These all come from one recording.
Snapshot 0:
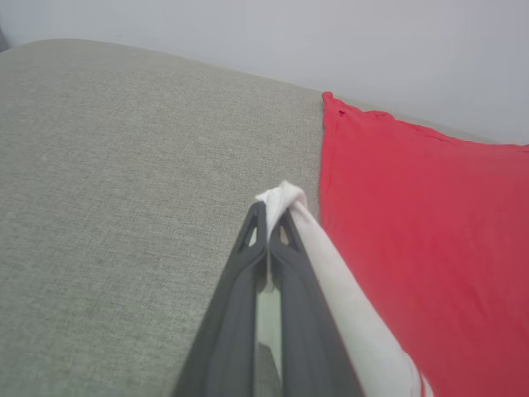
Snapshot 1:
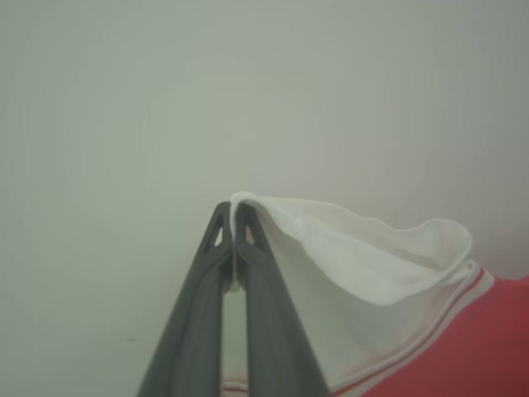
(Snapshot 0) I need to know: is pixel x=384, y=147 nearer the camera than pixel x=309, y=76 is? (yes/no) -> yes
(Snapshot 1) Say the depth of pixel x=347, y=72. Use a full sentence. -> The distance from the camera to pixel x=347, y=72 comes out to 27.5 centimeters.
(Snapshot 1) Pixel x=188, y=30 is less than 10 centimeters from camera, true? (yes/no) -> no
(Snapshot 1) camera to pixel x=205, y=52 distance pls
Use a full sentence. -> Pixel x=205, y=52 lies at roughly 23.9 centimeters from the camera.
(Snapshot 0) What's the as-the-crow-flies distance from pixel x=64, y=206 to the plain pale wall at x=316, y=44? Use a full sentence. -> Measured in 3D, the distance from pixel x=64, y=206 to the plain pale wall at x=316, y=44 is 49.8 centimeters.
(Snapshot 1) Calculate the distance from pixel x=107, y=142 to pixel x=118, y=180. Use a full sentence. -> The distance from pixel x=107, y=142 to pixel x=118, y=180 is 3.2 centimeters.
